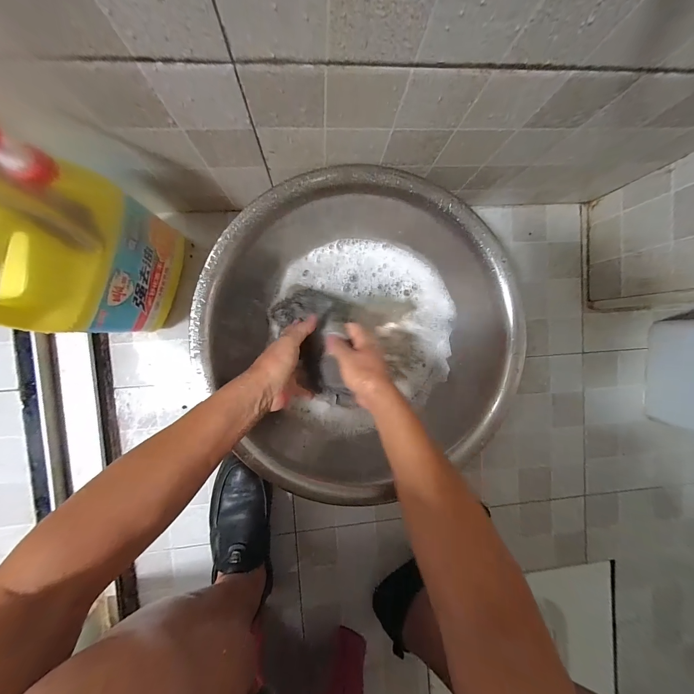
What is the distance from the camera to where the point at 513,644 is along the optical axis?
243 millimetres

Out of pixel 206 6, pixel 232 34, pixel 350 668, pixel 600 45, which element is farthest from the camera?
pixel 350 668

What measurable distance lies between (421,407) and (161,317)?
1.581 feet

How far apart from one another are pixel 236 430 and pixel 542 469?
2.003 feet

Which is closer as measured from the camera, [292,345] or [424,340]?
[292,345]

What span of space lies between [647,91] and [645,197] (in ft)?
0.850

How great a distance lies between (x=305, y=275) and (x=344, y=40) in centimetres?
32.1

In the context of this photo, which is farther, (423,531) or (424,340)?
(424,340)

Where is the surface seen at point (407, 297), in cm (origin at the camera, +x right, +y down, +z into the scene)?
(11.1, -9.1, 54.1)

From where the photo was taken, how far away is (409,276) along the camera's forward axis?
1.742ft

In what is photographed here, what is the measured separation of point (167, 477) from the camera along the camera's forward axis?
0.283 m

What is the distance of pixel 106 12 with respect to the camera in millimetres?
198

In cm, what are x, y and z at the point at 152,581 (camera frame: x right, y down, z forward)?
(-35.8, 43.3, 54.3)

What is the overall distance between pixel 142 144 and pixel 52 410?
42.7 cm

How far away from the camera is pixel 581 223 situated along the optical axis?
1.890 feet

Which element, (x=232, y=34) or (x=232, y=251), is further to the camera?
(x=232, y=251)

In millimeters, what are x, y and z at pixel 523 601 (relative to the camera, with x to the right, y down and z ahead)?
(150, 217, 251)

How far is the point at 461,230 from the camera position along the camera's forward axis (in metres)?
0.425

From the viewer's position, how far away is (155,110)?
0.281 m

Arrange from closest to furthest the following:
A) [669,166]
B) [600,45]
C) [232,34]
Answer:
[232,34] → [600,45] → [669,166]

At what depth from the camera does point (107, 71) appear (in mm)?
240

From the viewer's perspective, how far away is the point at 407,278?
1.747 feet

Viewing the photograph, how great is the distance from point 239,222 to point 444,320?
37.1cm
